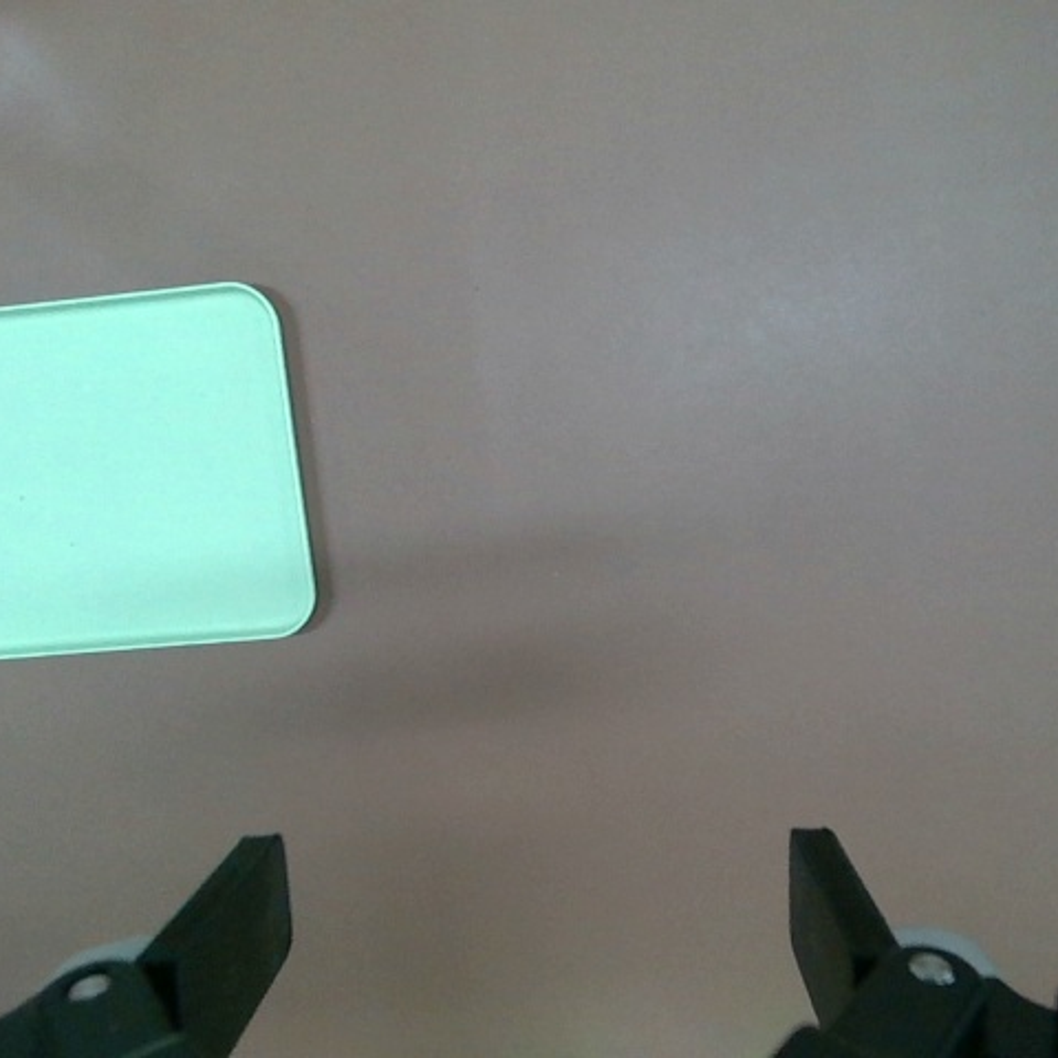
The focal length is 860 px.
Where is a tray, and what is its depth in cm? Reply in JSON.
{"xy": [93, 479], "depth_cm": 64.7}
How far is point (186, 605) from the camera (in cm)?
65.8
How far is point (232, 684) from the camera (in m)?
0.67
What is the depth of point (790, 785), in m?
0.65
